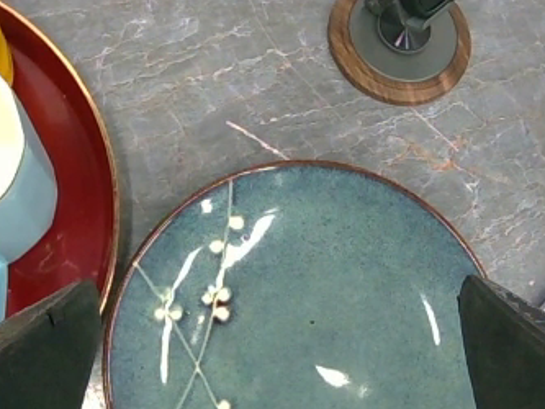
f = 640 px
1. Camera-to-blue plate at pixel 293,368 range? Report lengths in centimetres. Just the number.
34.4
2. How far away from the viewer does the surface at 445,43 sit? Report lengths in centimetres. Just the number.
40.9
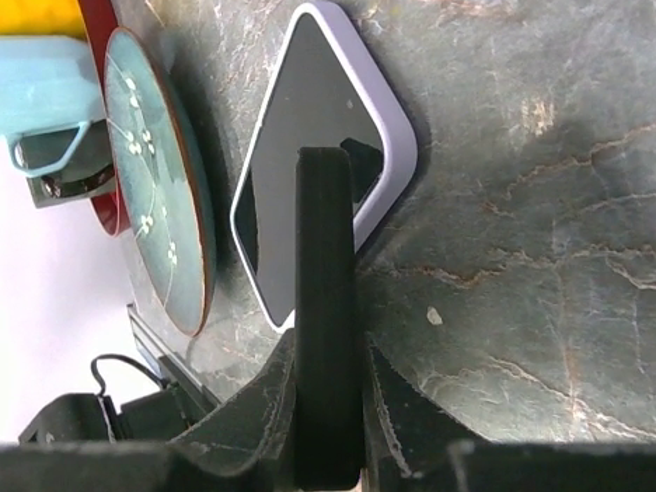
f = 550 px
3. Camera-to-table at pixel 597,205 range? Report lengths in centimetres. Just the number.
12.3
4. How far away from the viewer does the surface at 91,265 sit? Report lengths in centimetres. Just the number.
79.5
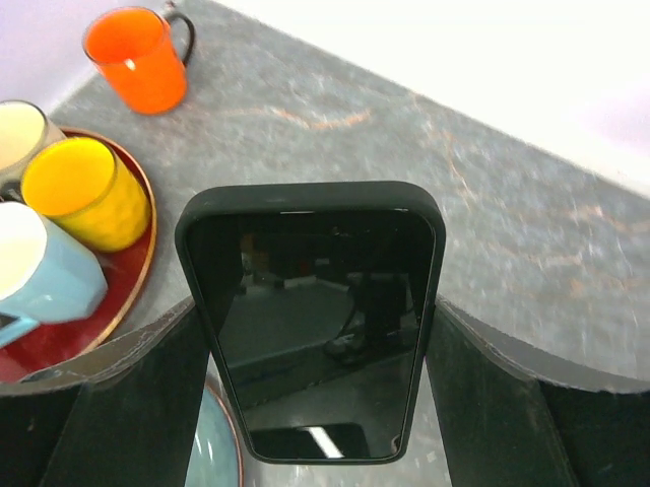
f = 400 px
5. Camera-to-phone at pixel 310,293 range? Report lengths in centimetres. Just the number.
12.5
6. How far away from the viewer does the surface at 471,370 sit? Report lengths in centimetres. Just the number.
9.6
